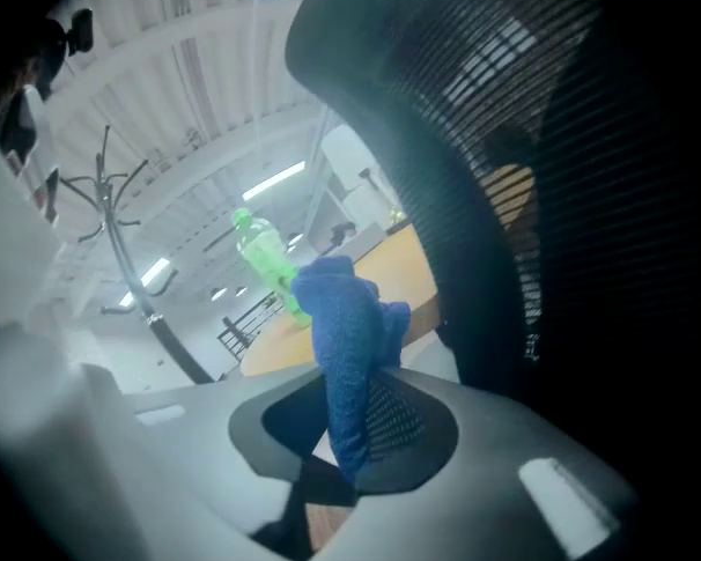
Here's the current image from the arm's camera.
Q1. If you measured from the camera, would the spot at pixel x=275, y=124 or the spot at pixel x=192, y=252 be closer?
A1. The spot at pixel x=275, y=124.

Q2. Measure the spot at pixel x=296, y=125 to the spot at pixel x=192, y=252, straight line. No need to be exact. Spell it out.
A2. Three hundred sixty-nine centimetres.

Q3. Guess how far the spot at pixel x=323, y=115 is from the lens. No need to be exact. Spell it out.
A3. Two hundred centimetres.

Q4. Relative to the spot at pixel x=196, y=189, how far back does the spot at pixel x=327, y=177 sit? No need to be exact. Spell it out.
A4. One hundred eighty-eight centimetres.

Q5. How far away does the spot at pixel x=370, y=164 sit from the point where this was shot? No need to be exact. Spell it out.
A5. Forty-five centimetres.

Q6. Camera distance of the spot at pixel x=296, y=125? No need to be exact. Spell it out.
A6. One hundred ninety-five centimetres.

